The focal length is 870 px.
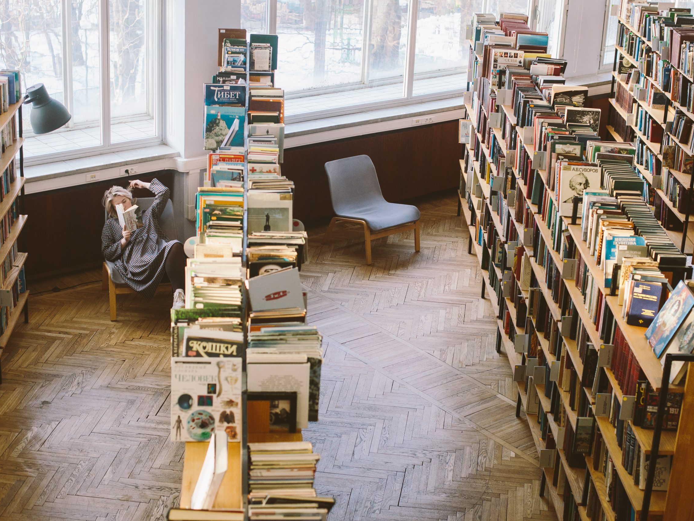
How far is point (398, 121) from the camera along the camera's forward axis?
31.3 feet

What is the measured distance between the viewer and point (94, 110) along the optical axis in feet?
25.6

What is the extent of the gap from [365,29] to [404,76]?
2.36 ft

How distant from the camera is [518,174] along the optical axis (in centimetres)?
605

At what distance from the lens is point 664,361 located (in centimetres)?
331

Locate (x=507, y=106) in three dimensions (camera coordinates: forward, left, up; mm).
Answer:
(6660, -1224, 1174)

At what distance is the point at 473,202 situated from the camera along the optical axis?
782 centimetres

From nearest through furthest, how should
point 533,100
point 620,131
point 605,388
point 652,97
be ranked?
1. point 605,388
2. point 533,100
3. point 652,97
4. point 620,131

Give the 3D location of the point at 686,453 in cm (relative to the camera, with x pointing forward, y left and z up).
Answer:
(340, -132, -75)

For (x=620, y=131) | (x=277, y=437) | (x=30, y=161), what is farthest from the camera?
(x=620, y=131)

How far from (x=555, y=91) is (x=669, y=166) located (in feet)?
9.33

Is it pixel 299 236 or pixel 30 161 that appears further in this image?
pixel 30 161

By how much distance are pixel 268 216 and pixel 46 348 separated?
2734 mm

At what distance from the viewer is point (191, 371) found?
325 centimetres

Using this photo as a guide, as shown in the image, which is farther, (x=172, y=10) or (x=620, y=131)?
(x=620, y=131)

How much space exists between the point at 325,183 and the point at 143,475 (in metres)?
4.63

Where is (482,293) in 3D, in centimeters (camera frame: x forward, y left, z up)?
(771, -120, -29)

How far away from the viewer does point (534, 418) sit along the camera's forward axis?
555cm

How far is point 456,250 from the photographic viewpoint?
8738 millimetres

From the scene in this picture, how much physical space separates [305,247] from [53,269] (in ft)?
13.0

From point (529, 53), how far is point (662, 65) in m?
2.10

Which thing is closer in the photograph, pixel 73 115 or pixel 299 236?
pixel 299 236

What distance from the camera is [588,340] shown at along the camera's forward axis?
14.3 ft
